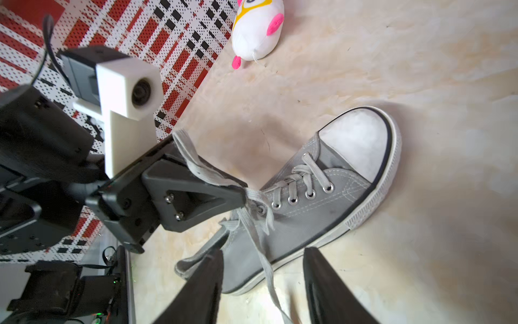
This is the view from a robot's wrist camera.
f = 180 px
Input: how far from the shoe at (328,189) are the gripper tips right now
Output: 9.5 cm.
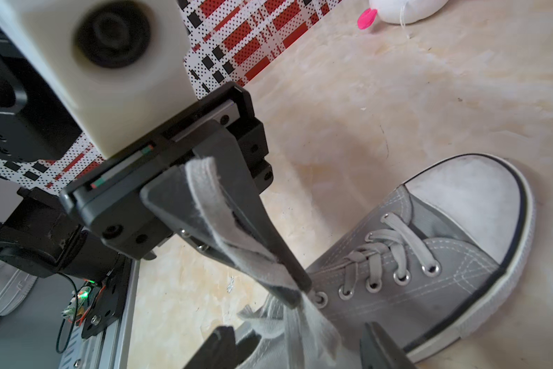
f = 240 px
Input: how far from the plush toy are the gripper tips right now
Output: 38.1 cm.
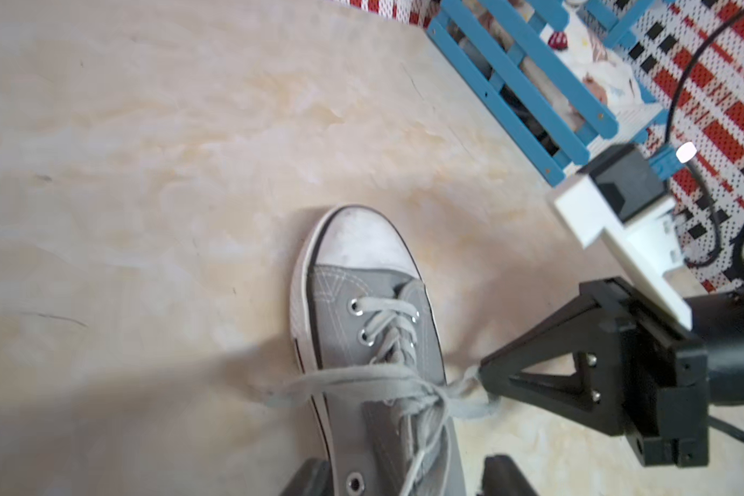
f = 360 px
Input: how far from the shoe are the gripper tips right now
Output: 6.2 cm.
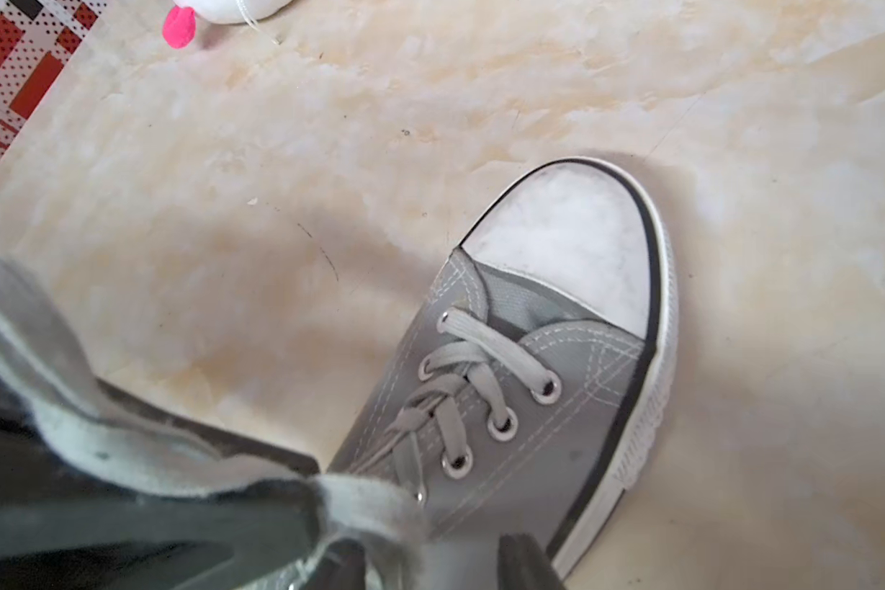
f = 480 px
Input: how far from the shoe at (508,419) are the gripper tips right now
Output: 5.9 cm.
